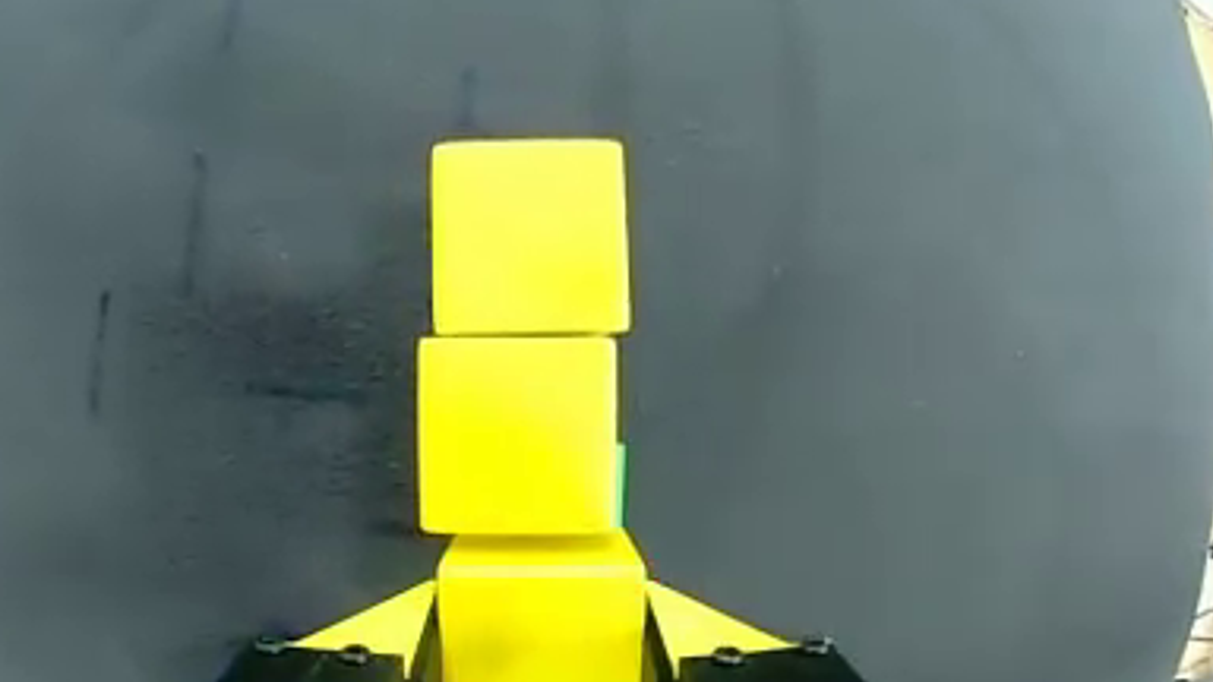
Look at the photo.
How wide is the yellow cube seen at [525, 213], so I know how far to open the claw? around 1 in
